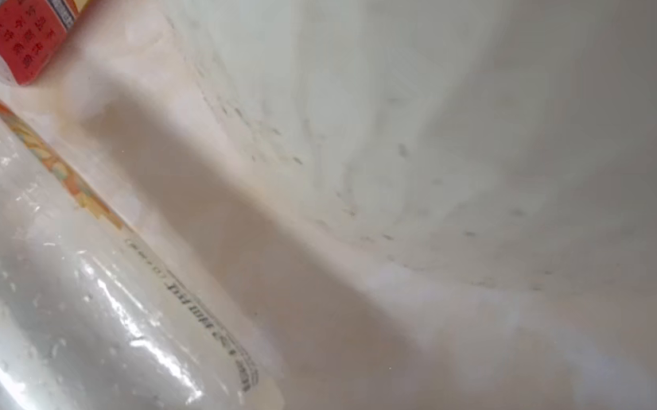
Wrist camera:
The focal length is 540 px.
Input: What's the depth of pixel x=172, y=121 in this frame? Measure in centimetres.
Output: 18.3 cm
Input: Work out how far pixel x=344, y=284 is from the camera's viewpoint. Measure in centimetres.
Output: 16.8 cm
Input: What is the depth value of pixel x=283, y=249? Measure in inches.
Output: 6.7 in
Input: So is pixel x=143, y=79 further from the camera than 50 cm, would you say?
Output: No
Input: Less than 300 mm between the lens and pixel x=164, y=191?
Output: Yes
